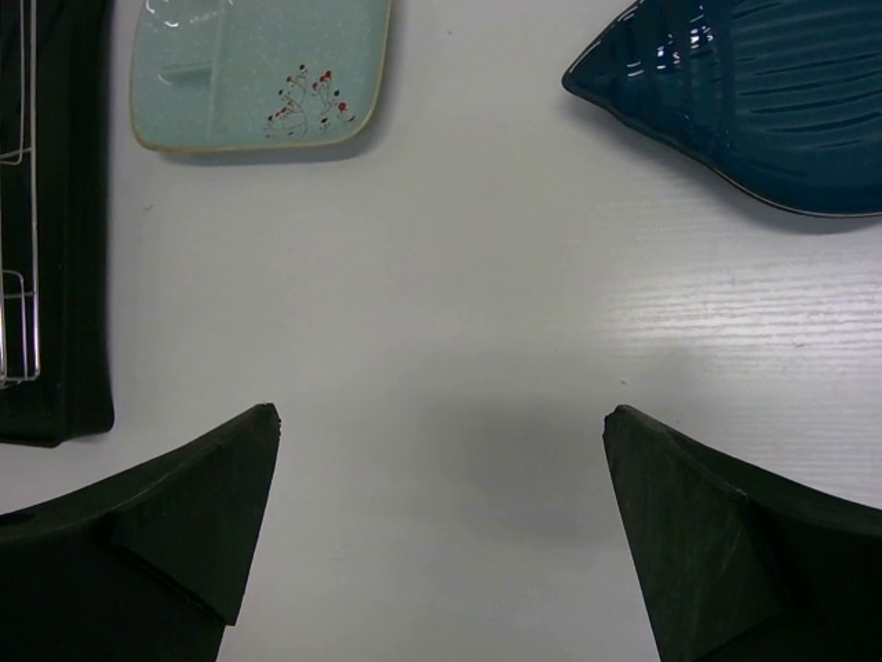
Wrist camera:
Which way, right or left, should you tell someone standing behind the camera and facing the same way to turn so the pale mint-green plate near (230,75) is straight ahead? left
For someone facing the lens head-on, which arm, left or right, could reach the pale mint-green plate near (230,75) without crossing their body? right
Which half of the photo, left or right, would you crop off to keep the part of the dark blue leaf-shaped dish near (764,88)? left
